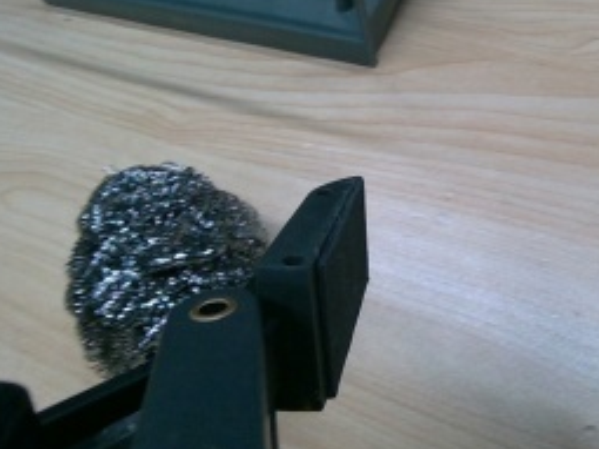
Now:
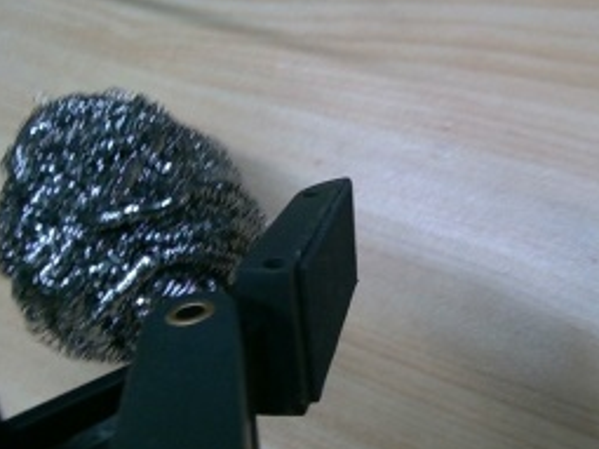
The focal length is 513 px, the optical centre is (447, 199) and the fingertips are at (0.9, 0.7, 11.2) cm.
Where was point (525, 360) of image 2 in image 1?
[513, 403]
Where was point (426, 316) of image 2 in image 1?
[425, 362]
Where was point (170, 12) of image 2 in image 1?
[215, 101]
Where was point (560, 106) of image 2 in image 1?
[548, 179]
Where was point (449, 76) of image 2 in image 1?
[452, 154]
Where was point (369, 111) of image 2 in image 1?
[381, 184]
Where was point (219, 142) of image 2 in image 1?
[252, 206]
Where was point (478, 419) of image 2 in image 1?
out of view
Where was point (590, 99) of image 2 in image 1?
[575, 173]
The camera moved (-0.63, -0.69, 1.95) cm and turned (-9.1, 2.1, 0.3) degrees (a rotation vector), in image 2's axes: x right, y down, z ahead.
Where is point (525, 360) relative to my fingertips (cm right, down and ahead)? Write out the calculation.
In image 1: (513, 403)
Lens distortion: small
Corrected for the turn = (513, 403) rotated by (9.1, -2.1, -0.3) degrees = (492, 313)
Disparity in y = 313 - 360 = -47 px
Pixels from centre = 313 - 199 = 114 px
Depth = (focal length * move down - pixels from centre * move ahead) / disparity = (513 * (-0.69) - 114 * 1.95) / (-47) = (-353.97 - 222.3) / (-47) = -576.27 / (-47) = 12.3 cm
Right of the camera = (x - centre x) * depth / focal length = (525 - 447) * 12.3 / 513 = 1.9 cm
Down from the camera = (y - centre y) * depth / focal length = (360 - 199) * 12.3 / 513 = 3.9 cm
From the fingertips = (right, down, depth) - fingertips = (1.9, 3.9, 12.3) - (0.9, 0.7, 11.2) = (1.0, 3.2, 1.1) cm
Would the fingertips close on that exact spot? no
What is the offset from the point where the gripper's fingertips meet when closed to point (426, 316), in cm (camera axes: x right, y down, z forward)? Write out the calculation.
In image 1: (425, 362)
Lens distortion: small
Corrected for the turn = (425, 362) rotated by (9.1, -2.1, -0.3) degrees = (408, 276)
Disparity in y = 276 - 316 = -40 px
Pixels from centre = 276 - 199 = 77 px
Depth = (focal length * move down - pixels from centre * move ahead) / disparity = (513 * (-0.69) - 77 * 1.95) / (-40) = (-353.97 - 150.15) / (-40) = -504.12 / (-40) = 12.6 cm
Right of the camera = (x - centre x) * depth / focal length = (426 - 447) * 12.6 / 513 = -0.5 cm
Down from the camera = (y - centre y) * depth / focal length = (316 - 199) * 12.6 / 513 = 2.9 cm
From the fingertips = (right, down, depth) - fingertips = (-0.5, 2.9, 12.6) - (0.9, 0.7, 11.2) = (-1.4, 2.2, 1.4) cm
Would the fingertips close on that exact spot? no
